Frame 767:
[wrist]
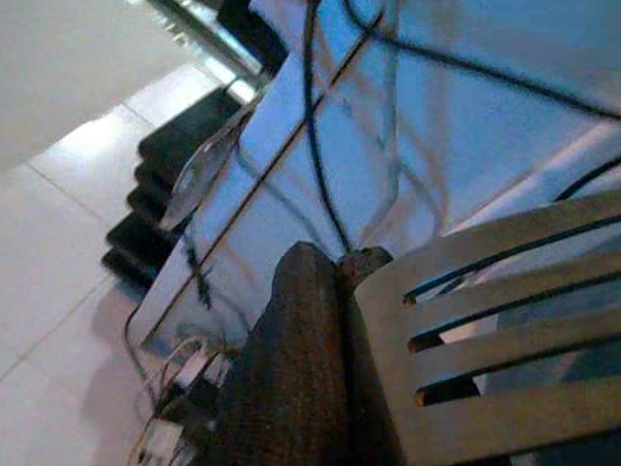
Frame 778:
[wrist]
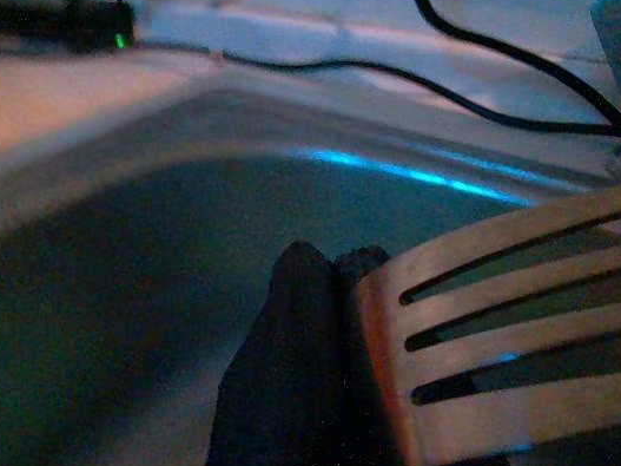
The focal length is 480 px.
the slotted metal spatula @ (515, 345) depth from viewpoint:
6.0 cm.
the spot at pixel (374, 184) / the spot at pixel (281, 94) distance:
9.4 cm.
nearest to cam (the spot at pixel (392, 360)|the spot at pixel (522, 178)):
The spot at pixel (392, 360).
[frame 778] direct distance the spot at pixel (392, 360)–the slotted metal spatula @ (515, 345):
1.6 cm.
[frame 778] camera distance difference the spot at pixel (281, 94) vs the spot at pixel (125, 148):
5.5 cm.
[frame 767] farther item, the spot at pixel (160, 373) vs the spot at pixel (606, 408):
The spot at pixel (160, 373).
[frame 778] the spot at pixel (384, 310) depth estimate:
6.8 cm.
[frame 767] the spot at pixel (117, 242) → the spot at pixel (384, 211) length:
47.7 cm.
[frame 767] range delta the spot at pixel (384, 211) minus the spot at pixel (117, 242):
-30.4 cm.
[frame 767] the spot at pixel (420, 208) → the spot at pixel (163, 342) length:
56.7 cm.
